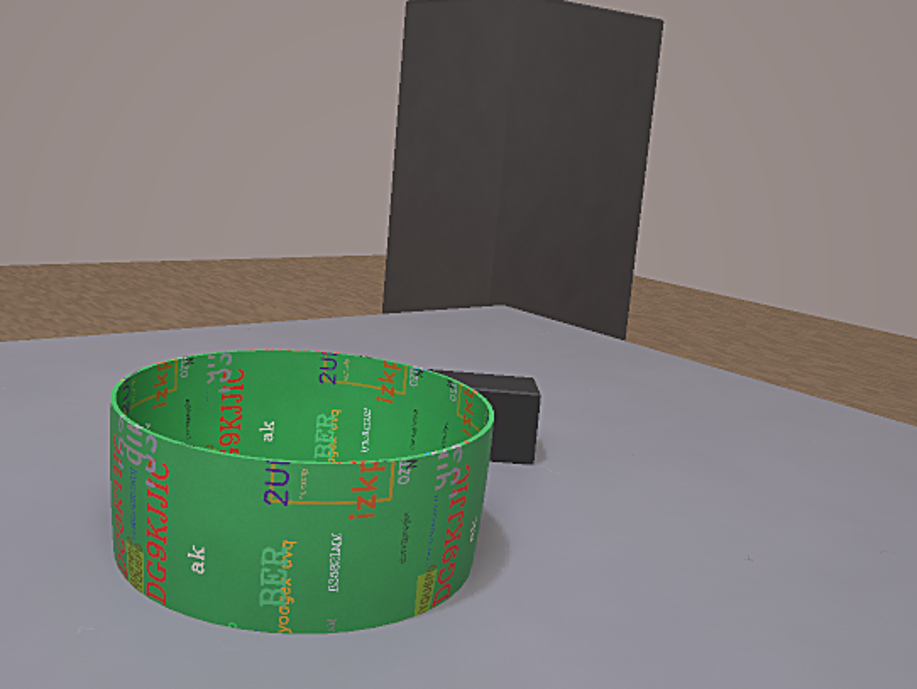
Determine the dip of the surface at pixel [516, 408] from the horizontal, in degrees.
90 degrees
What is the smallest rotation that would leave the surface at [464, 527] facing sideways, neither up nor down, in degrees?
4 degrees
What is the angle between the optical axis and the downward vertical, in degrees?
77 degrees
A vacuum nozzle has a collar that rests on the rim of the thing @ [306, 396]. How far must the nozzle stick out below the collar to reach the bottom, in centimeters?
4 centimetres
